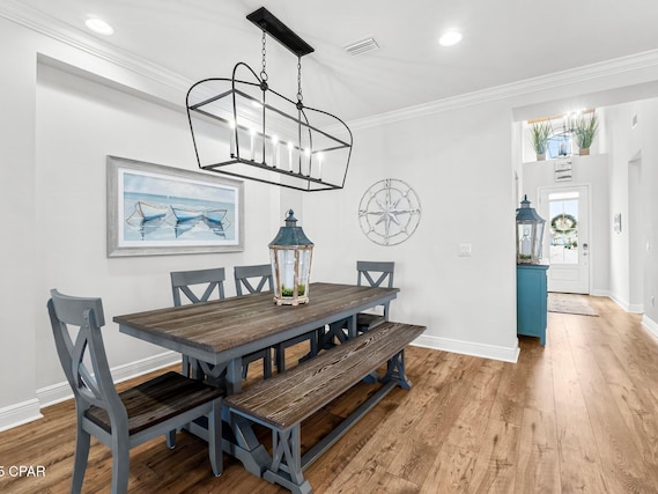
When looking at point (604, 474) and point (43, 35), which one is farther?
point (43, 35)

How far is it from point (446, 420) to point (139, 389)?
187 cm

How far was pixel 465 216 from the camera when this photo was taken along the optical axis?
3559 mm

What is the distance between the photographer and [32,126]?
2.27m

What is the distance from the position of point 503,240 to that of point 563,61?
1.62 meters

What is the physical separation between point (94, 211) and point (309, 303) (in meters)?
1.92

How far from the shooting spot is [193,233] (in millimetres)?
3431

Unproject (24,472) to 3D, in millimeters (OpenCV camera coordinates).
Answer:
(-1585, 1176, 1746)

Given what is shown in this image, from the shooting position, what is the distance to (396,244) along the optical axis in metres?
4.00

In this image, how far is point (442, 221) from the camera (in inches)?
146

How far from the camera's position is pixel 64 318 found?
1382mm

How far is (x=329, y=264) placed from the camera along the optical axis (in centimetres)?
454

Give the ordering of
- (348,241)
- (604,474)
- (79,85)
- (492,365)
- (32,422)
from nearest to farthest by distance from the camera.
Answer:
(604,474), (32,422), (79,85), (492,365), (348,241)

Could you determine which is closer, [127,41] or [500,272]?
[127,41]

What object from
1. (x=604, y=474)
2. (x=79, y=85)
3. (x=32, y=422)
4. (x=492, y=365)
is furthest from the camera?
(x=492, y=365)

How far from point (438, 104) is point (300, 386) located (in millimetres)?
3268

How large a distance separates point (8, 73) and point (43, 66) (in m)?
0.34

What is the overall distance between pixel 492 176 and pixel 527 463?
8.41ft

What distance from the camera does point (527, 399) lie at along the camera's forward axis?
8.14ft

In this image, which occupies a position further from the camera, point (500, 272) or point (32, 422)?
point (500, 272)

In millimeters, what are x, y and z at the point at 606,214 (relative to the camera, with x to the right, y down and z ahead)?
(5532, -645, 6567)

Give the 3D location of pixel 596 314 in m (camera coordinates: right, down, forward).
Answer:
(4.12, 1.04, 5.09)

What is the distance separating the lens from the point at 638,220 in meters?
5.09
